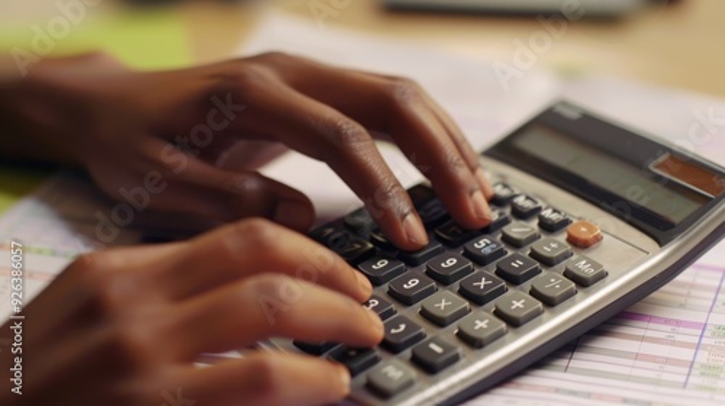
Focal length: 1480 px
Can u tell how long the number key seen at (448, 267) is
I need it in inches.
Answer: ~0.5 inches.
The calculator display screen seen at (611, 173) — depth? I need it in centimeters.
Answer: ~45.9 centimeters.
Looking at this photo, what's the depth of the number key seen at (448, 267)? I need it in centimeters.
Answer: ~42.1 centimeters.
